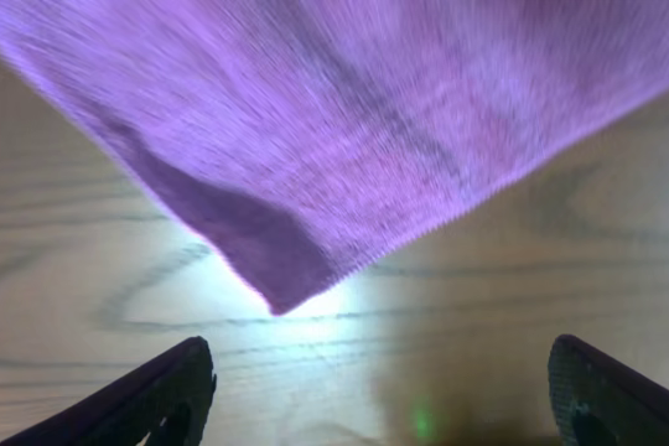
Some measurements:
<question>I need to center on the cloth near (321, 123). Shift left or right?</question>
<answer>Hmm, left.</answer>
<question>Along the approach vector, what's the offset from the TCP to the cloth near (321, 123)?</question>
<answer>10.6 cm from the fingertips.</answer>
